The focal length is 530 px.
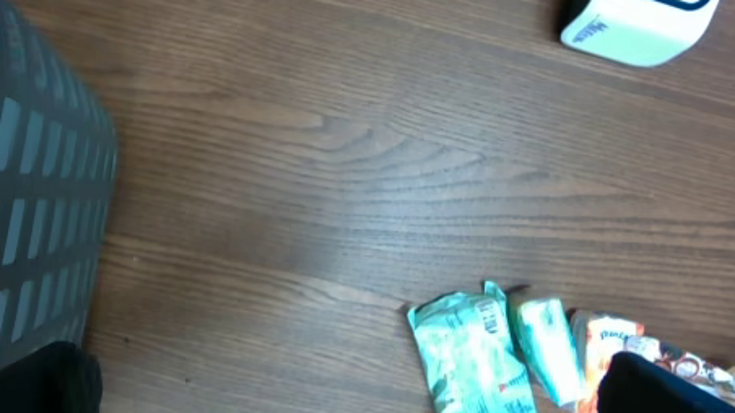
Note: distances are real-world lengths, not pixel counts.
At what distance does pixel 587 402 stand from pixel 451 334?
118 mm

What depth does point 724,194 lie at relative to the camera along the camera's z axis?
1.495ft

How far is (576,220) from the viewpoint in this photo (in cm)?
43.6

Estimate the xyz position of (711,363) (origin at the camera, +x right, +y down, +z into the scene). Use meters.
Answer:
(0.286, 0.131, 0.454)

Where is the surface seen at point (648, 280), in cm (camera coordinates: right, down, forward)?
(23.0, 6.1, 44.5)

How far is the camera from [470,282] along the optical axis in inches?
16.63

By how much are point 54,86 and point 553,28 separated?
1.215 ft

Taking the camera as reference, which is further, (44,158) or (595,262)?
(595,262)

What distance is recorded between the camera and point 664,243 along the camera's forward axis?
17.61 inches

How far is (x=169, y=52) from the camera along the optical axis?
0.388 metres

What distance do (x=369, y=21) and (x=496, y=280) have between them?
22.7 cm

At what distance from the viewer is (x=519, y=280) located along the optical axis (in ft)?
1.406

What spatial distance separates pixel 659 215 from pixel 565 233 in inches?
3.33

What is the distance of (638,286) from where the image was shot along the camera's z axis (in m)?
0.444

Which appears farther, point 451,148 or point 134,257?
point 451,148

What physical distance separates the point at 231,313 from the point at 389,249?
0.422 ft

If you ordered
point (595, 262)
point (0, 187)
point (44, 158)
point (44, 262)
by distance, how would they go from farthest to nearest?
point (595, 262) → point (44, 262) → point (44, 158) → point (0, 187)

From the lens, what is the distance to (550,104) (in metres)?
0.433

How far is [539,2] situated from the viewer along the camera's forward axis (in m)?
0.431

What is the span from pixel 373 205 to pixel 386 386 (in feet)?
0.458

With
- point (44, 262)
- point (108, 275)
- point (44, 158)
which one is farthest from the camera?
point (108, 275)

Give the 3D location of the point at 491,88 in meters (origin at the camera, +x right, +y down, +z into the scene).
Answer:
(0.099, -0.095, 0.425)
